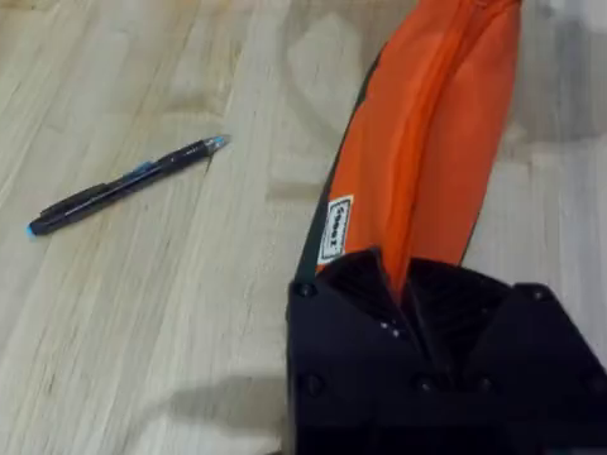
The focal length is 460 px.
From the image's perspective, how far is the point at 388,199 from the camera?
0.20 m

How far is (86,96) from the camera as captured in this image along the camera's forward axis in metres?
0.35

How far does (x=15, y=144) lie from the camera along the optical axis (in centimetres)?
33.1

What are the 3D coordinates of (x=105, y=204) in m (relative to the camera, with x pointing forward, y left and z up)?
(0.305, 0.134, 0.016)

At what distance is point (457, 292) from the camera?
151 millimetres

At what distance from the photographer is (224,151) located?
12.67 inches

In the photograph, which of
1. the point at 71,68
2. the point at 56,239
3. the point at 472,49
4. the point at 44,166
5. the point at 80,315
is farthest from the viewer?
the point at 71,68

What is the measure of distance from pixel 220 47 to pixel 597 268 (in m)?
0.30

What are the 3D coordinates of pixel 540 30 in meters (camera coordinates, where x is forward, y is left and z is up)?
(0.356, -0.177, 0.147)

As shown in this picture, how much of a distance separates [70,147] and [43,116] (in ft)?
0.13

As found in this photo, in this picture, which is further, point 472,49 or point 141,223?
point 141,223

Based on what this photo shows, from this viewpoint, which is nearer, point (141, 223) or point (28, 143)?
point (141, 223)

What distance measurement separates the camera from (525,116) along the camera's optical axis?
1.063 ft

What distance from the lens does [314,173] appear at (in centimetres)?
31.1

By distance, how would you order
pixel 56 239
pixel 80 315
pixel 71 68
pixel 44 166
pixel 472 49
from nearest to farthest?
pixel 472 49 → pixel 80 315 → pixel 56 239 → pixel 44 166 → pixel 71 68

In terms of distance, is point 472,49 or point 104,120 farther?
point 104,120

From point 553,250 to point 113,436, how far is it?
27.5 centimetres

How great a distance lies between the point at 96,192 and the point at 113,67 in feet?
0.39

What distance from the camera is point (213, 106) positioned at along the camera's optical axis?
13.33 inches

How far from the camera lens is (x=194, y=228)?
0.30 meters

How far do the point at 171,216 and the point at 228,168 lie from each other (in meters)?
0.05

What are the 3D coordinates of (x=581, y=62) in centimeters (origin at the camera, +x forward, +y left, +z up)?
(34.2, -19.9, 11.8)

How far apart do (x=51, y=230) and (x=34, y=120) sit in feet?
0.33
